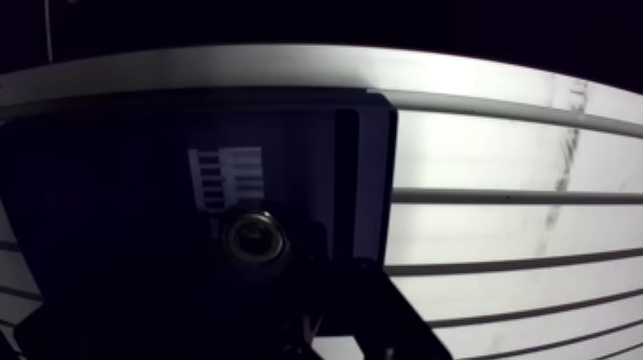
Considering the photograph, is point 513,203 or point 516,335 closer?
point 513,203

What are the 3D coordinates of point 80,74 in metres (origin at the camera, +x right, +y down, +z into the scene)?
(-0.122, -0.060, 0.153)

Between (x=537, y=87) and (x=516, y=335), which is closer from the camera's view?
(x=537, y=87)

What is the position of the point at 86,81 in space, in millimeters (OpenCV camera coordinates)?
(-119, -56, 155)

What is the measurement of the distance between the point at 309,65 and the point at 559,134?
0.142 meters

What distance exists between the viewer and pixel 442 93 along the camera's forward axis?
0.163 meters

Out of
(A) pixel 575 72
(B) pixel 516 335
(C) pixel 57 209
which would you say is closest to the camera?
(A) pixel 575 72

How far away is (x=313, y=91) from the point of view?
6.15 inches

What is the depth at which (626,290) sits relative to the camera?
9.29 inches

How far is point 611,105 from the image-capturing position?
163 millimetres

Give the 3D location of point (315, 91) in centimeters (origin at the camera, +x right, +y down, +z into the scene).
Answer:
(-0.1, -4.3, 15.6)

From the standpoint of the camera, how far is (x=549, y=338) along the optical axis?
25.2 cm

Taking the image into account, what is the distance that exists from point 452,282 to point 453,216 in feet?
0.163

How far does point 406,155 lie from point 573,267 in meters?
0.167

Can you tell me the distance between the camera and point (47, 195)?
0.580 feet

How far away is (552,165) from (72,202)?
0.279m

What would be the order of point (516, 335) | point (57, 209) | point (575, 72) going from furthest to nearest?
point (516, 335) → point (57, 209) → point (575, 72)

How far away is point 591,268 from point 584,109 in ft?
0.436

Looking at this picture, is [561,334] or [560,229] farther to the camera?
[561,334]

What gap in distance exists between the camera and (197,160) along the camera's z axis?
170mm

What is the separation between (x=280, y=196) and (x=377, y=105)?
0.068m

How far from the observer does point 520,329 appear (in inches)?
9.56

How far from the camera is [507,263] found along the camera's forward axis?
0.215 metres
